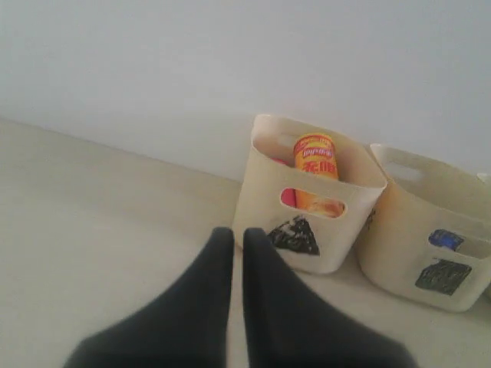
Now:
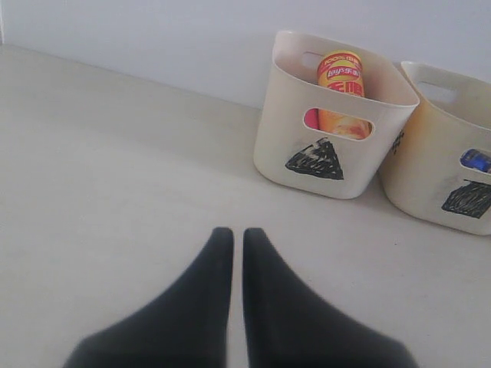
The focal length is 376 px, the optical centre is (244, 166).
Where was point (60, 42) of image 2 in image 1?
[51, 118]
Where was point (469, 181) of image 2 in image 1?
[438, 259]
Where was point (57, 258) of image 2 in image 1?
[29, 341]
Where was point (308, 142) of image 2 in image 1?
[284, 218]
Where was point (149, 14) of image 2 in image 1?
[138, 96]
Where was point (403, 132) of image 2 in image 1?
[374, 210]
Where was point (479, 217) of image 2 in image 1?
[451, 294]
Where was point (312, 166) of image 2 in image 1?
[289, 242]
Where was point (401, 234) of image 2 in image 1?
[378, 313]
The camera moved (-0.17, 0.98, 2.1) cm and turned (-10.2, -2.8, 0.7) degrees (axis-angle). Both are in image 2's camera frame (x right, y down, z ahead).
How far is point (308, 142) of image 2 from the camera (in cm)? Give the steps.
In image 1: (284, 218)
Lens distortion: small
With the camera's turn undone = (284, 218) rotated by (10.2, 2.8, -0.7) degrees = (303, 150)
Disparity in y = 150 - 142 = 8 px, too small to triangulate
Depth ≈ 43.5 cm
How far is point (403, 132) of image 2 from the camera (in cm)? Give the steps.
In image 1: (374, 210)
Lens distortion: small
With the camera's turn undone = (374, 210) rotated by (10.2, 2.8, -0.7) degrees = (394, 141)
Disparity in x = 394 - 403 = -9 px, too small to triangulate
Depth ≈ 48.4 cm
